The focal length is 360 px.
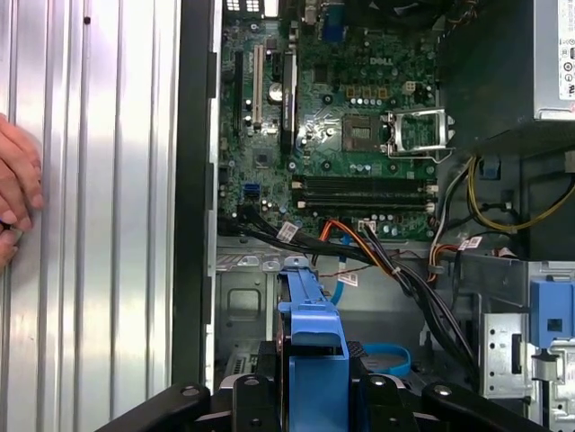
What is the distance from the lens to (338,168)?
0.402 meters

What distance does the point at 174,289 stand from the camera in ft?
0.764

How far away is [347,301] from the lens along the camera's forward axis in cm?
41.7

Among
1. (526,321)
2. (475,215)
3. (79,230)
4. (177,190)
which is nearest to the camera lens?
(177,190)

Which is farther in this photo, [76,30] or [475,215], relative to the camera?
[76,30]

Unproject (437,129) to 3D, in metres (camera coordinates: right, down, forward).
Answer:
(0.169, -0.102, 0.394)

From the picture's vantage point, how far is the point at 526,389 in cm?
25.6

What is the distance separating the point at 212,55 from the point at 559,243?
14.69 inches

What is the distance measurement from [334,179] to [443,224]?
13.3 cm

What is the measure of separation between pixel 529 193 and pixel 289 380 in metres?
0.408

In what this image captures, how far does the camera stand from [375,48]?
40.7cm

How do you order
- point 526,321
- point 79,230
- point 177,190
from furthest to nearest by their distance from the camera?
1. point 79,230
2. point 526,321
3. point 177,190

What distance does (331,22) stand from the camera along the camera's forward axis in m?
0.384

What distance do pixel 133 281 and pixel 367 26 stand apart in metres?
0.370

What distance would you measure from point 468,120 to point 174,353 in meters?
0.340

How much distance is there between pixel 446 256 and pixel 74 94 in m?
0.455

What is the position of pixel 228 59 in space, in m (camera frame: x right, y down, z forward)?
(-0.064, -0.180, 0.397)

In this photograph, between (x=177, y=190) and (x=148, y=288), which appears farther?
(x=148, y=288)

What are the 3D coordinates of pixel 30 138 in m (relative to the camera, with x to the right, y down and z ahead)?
(-0.293, -0.095, 0.403)

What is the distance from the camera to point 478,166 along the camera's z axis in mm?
419

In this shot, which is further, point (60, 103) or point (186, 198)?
point (60, 103)

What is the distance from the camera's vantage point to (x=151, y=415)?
0.093m

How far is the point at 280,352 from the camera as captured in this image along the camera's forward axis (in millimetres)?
137
